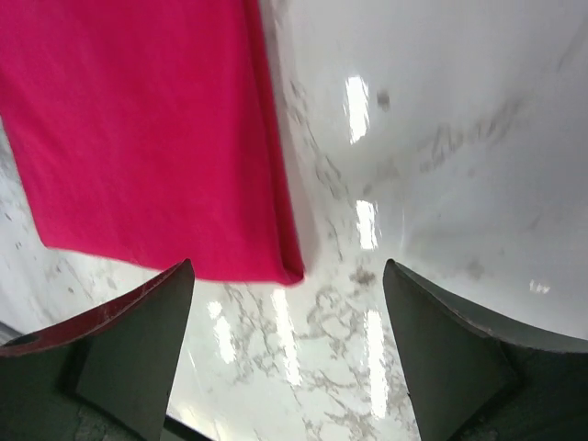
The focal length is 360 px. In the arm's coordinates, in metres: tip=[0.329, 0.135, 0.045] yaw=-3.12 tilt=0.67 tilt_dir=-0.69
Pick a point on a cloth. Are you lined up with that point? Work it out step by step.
Cloth: pixel (138, 110)
Where the gripper would land if it went straight down: (325, 236)
Error right in the image ≈ -0.113 m
Error up in the image ≈ 0.053 m
Image right, in the arm's axes = (cos(yaw), sin(yaw)) = (cos(-3.12), sin(-3.12)) = (-1.000, -0.022)
Image up, in the arm's axes = (-sin(yaw), cos(yaw)) = (0.022, -1.000)
Move = error right × image right + error up × image up = -0.113 × (-1.000, -0.022) + 0.053 × (0.022, -1.000) = (0.114, -0.051) m
New position = tip + move = (0.329, 0.135) + (0.114, -0.051) = (0.443, 0.084) m
Distance to move = √(0.114² + (-0.051)²) = 0.125 m
Lined up (within 0.02 m)? 0.125 ≥ 0.02, so no
